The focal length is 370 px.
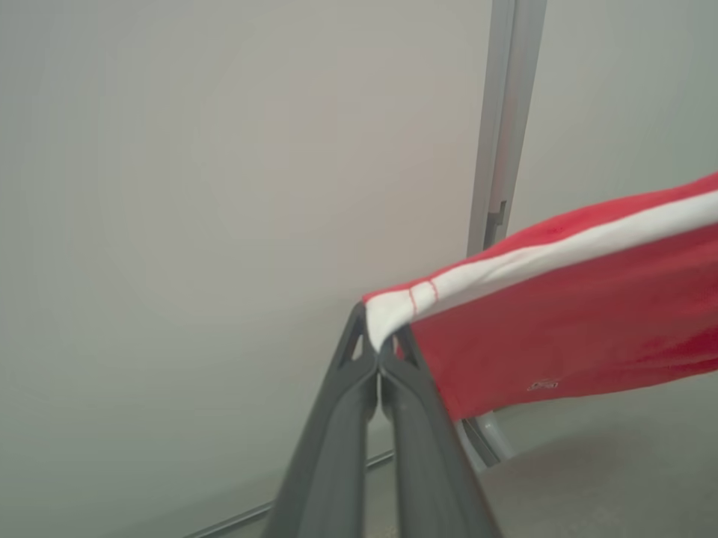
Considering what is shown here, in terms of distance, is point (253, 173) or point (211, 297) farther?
point (211, 297)

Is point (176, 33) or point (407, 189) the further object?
point (407, 189)

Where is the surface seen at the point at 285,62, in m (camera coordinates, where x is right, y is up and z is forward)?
(-0.057, 0.159, 0.284)

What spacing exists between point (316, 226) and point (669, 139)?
498 mm

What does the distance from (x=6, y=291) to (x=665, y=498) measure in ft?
1.934

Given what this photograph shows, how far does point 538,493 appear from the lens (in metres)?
0.339

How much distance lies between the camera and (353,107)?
0.319 metres

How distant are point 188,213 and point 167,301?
0.092 metres

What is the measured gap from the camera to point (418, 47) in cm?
30.8

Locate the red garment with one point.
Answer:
(618, 314)

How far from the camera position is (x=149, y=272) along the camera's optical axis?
33.6cm

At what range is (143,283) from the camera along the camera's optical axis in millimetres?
340

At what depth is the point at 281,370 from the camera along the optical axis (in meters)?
0.445

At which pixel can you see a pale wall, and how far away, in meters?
(130, 187), 0.296 meters

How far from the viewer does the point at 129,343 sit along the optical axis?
1.196ft

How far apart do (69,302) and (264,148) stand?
0.698ft

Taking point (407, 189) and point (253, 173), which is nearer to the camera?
point (253, 173)

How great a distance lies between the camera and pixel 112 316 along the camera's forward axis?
1.134 feet

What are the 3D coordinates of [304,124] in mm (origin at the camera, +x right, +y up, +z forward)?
(-46, 122, 313)
